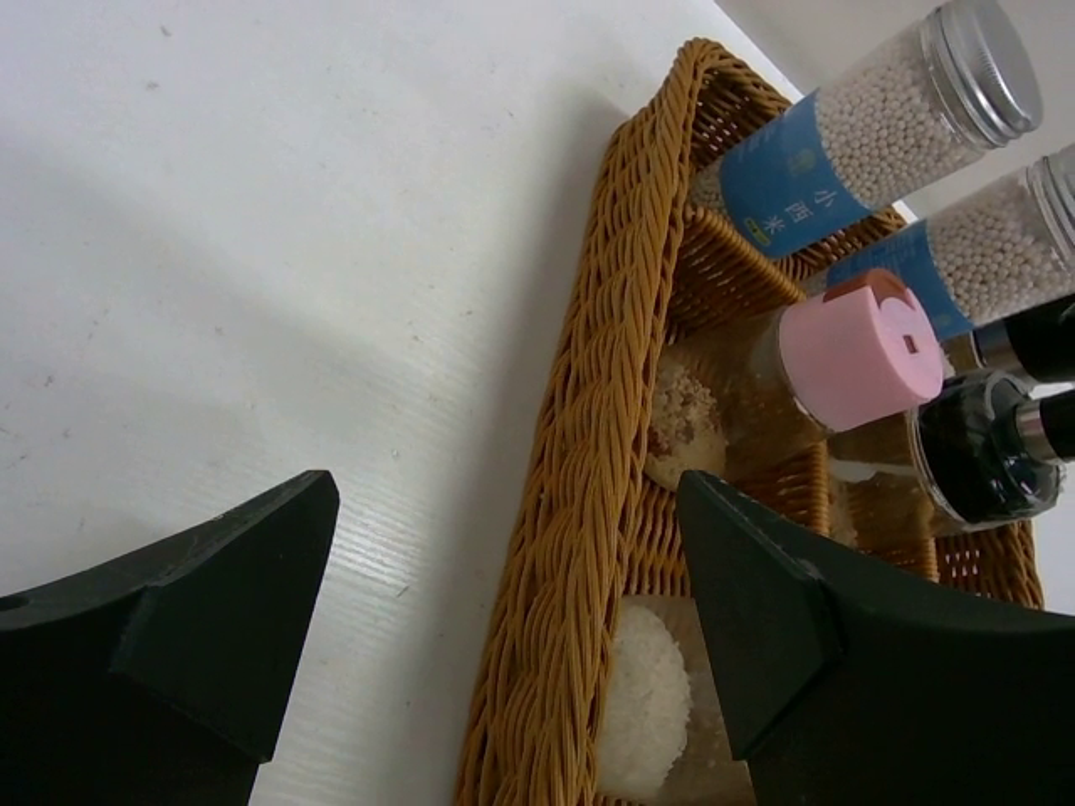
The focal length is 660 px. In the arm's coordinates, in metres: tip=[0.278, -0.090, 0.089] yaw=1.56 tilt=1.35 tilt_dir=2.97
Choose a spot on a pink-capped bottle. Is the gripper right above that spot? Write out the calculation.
Pink-capped bottle: pixel (857, 353)
Spot straight below the gripper: (365, 546)
Gap right in the image: about 0.107 m
Gap up in the image: about 0.053 m
Image right, in the arm's axes = (cos(yaw), sin(yaw)) = (cos(1.56), sin(1.56)) = (0.011, 1.000)
Image up, in the arm's axes = (-sin(yaw), cos(yaw)) = (-1.000, 0.011)
Move = gap right * image right + gap up * image up = 0.107 * (0.011, 1.000) + 0.053 * (-1.000, 0.011) = (-0.052, 0.108) m
Goal = tip + move = (0.278, -0.090) + (-0.052, 0.108) = (0.226, 0.018) m
Distance to move = sqrt((-0.052)^2 + 0.108^2) = 0.120 m
Lined up (within 0.02 m)? 0.120 >= 0.02, so no
